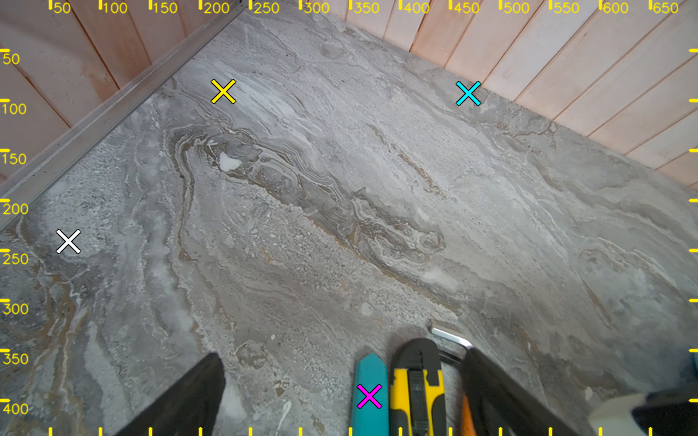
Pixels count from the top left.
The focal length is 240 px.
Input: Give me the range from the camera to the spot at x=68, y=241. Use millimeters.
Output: 181
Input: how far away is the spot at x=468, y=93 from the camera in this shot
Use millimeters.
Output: 379
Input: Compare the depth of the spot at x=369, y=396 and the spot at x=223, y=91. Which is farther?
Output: spot at x=223, y=91
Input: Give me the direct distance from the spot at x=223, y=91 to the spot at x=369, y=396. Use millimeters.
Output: 312
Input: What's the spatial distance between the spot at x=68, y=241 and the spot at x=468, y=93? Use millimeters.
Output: 489
